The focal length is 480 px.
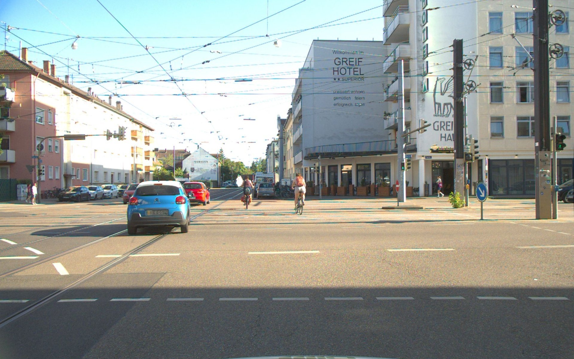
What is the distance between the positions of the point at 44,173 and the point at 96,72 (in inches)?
1023

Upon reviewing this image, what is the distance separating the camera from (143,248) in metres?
10.7

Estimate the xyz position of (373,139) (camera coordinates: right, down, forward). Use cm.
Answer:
(893, -382, 5263)

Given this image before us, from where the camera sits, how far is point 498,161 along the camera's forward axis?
137 ft

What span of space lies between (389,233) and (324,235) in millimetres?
1855

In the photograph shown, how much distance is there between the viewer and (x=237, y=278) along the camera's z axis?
7.32m

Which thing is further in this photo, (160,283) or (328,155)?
(328,155)

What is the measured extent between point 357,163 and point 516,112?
1513cm

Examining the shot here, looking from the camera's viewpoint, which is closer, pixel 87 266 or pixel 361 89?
pixel 87 266

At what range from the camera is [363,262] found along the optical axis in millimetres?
8866

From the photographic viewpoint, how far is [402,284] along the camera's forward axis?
6.89 meters

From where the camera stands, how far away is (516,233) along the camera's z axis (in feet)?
42.6

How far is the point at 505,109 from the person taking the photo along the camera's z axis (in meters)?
40.9

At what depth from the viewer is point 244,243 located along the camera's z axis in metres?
11.7

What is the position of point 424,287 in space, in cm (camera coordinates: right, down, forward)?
(187, 149, 679)

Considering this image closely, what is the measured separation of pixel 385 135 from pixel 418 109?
1190 cm

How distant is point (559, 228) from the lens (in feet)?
45.7

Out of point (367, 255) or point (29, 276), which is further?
point (367, 255)

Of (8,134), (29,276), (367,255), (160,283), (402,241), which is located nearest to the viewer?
(160,283)

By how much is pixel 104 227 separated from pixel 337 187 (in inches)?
1284

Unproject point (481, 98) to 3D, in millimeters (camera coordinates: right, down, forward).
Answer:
(16022, -6262, 40835)

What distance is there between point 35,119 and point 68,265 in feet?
149

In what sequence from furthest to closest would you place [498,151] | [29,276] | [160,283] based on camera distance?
[498,151]
[29,276]
[160,283]
